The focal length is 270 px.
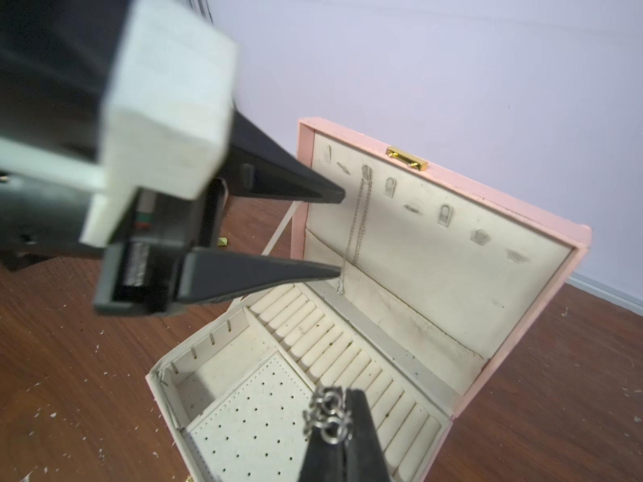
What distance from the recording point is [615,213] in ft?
1.151

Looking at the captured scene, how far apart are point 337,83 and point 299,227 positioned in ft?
1.088

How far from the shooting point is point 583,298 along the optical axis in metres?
0.398

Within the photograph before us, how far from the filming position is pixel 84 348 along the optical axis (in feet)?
1.236

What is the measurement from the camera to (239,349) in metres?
0.310

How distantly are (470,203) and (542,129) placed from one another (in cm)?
28.7

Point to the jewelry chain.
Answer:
(324, 407)

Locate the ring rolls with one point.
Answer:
(337,346)

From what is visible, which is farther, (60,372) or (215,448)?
(60,372)

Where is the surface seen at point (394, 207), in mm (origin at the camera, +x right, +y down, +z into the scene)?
(59, -25, 215)

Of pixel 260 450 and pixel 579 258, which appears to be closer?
pixel 579 258

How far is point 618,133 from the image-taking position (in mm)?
310

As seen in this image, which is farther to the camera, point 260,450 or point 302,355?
point 302,355

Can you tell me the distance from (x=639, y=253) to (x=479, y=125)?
271mm

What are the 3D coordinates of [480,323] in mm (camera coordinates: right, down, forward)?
(123, 60, 206)

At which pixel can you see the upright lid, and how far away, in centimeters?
(417,250), 21.9 centimeters

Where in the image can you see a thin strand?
(355, 222)

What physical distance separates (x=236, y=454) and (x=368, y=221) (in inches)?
8.41

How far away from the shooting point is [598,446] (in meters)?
0.277

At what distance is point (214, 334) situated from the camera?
0.295 meters

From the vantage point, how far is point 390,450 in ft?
0.745
